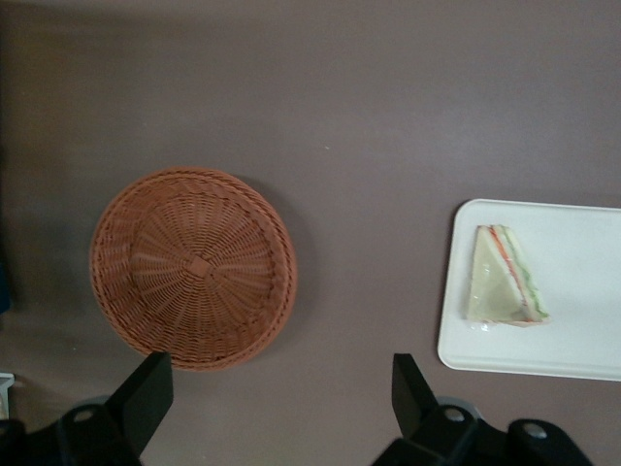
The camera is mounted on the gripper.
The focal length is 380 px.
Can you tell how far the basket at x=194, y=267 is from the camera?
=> roughly 56.2 cm
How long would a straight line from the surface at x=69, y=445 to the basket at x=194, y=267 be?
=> roughly 48.4 cm
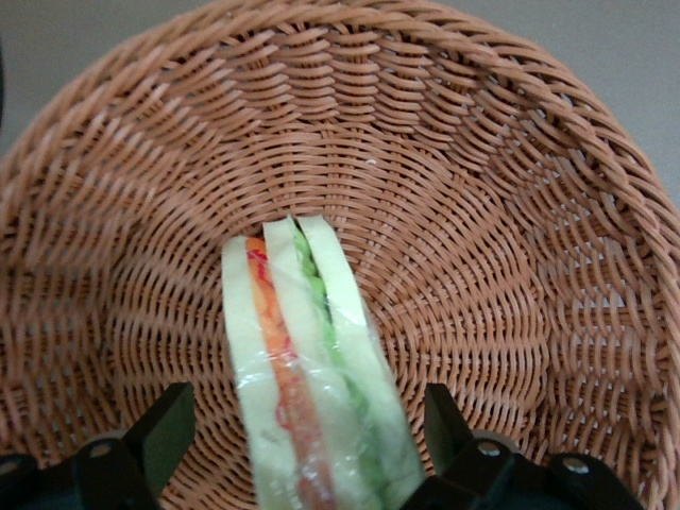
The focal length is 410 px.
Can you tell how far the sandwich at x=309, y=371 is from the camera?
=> roughly 13.6 cm
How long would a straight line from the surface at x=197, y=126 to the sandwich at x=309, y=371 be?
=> roughly 11.7 cm
